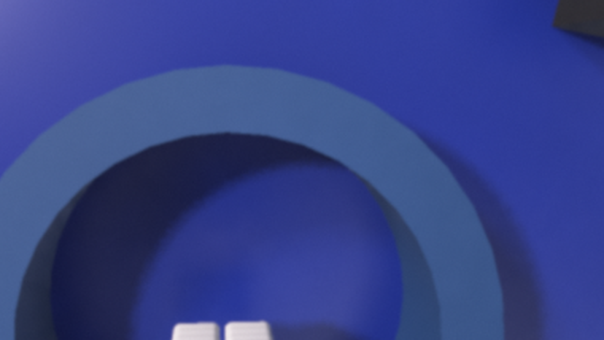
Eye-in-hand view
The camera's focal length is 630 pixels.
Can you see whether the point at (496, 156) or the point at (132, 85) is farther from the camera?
The point at (496, 156).
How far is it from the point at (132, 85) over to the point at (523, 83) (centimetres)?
Roughly 8.1 cm.
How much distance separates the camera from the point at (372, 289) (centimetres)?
Roughly 13.9 cm.
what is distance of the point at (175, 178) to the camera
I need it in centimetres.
Roughly 13.0 cm.
